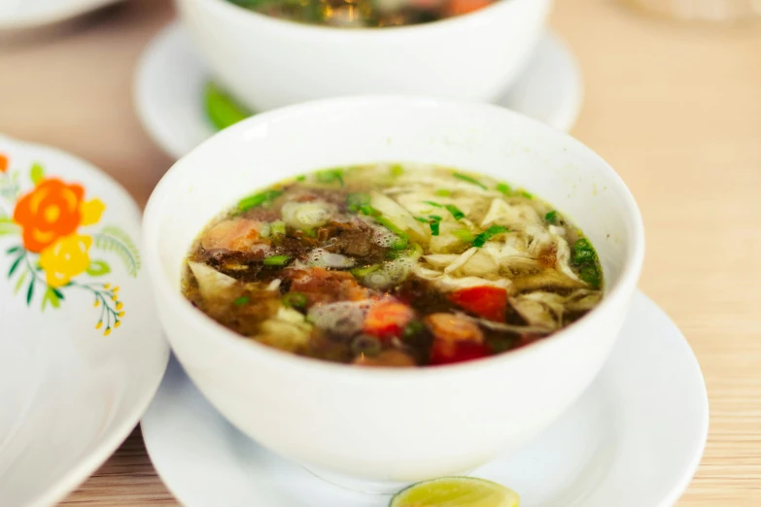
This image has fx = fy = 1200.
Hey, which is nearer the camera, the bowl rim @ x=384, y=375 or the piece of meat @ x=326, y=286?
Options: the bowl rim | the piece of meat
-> the bowl rim
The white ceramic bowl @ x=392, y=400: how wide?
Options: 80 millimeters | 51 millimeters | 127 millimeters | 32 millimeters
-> 127 millimeters
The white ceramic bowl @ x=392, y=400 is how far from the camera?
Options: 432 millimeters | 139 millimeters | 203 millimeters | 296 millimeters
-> 296 millimeters
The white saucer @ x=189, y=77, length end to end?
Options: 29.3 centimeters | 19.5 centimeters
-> 19.5 centimeters
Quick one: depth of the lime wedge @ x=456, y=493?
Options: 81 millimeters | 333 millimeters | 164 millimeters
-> 333 millimeters
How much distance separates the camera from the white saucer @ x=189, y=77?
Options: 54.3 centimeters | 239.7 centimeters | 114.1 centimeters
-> 54.3 centimeters
